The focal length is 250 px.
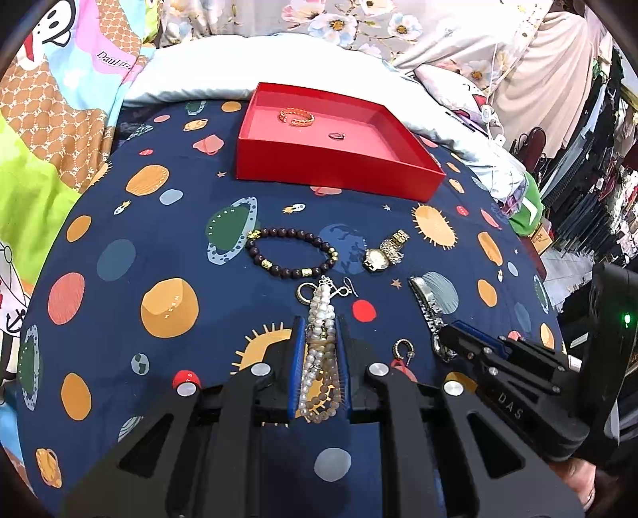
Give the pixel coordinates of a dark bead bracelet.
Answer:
(291, 253)

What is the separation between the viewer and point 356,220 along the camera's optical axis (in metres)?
0.24

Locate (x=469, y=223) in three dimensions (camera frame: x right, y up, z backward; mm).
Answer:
(218, 52, -306)

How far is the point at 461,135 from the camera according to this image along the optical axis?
0.54 m

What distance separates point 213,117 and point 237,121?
0.146 ft

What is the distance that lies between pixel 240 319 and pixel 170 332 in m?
0.05

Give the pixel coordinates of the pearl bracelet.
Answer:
(319, 351)

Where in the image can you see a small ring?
[336,136]

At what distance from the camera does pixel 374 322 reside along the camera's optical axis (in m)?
0.18

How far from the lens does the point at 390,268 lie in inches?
8.63

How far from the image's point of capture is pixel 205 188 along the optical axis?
22.1 cm

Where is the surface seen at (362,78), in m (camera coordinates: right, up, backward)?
(0.140, 0.581, -0.624)

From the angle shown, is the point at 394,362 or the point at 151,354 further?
the point at 394,362

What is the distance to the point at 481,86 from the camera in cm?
85.9

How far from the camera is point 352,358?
0.08 m

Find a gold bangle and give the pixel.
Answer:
(297, 116)

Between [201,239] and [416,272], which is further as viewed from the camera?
[416,272]

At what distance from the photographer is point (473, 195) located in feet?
1.23

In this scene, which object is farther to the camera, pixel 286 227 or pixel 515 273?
pixel 515 273

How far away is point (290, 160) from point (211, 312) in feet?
0.52

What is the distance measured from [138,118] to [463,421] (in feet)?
1.95

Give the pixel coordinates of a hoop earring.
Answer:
[403,349]

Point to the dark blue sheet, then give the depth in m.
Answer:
[120, 279], 0.145 m
